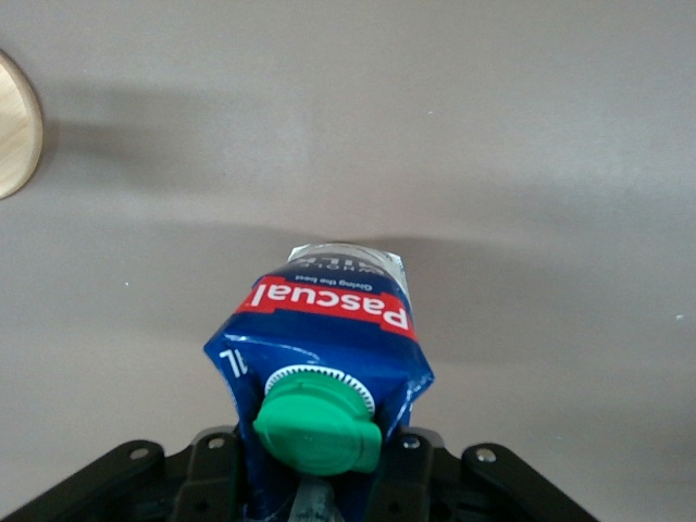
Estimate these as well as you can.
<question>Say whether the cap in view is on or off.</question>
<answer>The cap is on, so it is closed.</answer>
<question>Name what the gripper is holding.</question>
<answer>a Pascual milk carton</answer>
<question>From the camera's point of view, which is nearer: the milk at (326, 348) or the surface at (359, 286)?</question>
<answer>The milk at (326, 348).</answer>
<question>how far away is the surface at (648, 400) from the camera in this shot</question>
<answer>13.8 inches.</answer>
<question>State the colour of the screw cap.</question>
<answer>green</answer>
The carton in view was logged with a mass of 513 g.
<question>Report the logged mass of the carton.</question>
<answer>513 g</answer>
